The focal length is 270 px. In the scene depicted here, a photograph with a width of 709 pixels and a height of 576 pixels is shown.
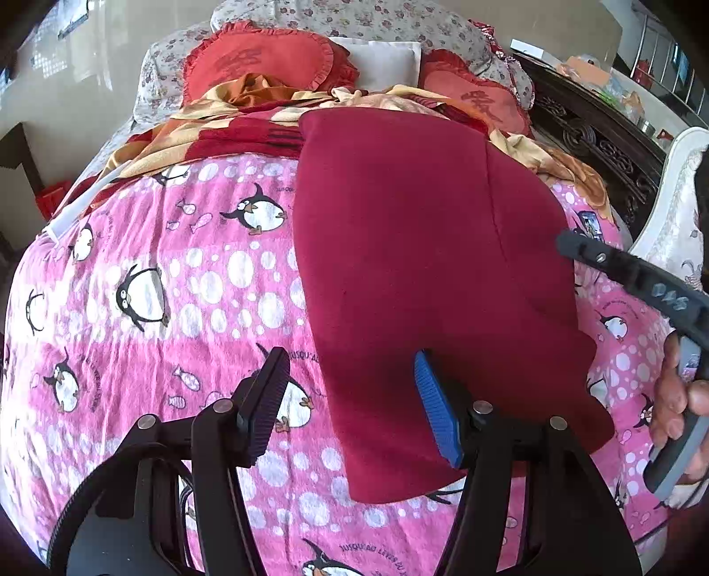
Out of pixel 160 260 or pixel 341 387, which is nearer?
pixel 341 387

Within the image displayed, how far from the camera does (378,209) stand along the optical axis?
0.138 meters

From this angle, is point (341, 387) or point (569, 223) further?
point (569, 223)

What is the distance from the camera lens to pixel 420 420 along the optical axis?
0.120 metres

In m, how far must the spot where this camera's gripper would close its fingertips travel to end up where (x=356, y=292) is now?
0.033

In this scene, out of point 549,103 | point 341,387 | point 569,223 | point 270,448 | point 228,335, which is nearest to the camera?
point 341,387

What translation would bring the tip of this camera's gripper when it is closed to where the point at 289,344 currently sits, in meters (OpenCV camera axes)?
(-0.040, 0.001, 0.044)

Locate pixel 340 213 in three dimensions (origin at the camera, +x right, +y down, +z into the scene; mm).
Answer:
(-6, -39, 138)

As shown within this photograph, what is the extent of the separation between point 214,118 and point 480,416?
17.22 inches

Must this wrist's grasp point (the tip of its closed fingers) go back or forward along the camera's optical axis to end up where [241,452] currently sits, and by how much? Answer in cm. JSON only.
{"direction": "back", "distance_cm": 7.0}

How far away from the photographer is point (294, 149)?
0.779 feet

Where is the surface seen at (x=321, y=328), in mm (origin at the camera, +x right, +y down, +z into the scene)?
(-14, 18, 129)

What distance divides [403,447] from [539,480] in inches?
3.15

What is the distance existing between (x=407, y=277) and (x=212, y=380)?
0.465ft

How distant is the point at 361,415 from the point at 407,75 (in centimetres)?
74.8

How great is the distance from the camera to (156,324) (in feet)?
0.530

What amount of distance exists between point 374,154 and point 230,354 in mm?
156

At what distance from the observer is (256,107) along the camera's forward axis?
33.1 cm

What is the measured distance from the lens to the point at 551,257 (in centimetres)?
14.7

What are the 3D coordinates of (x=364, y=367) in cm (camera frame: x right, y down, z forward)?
(0.7, 3.7, 12.5)

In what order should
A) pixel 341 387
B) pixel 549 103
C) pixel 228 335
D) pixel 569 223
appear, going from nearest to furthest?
1. pixel 341 387
2. pixel 228 335
3. pixel 569 223
4. pixel 549 103

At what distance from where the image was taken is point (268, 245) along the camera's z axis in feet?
0.575

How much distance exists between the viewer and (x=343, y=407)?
0.124 meters

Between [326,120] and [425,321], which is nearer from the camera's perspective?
[425,321]

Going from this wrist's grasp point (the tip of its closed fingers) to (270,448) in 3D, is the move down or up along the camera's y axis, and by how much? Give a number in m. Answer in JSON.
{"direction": "down", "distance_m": 0.067}

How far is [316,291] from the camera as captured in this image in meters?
0.132
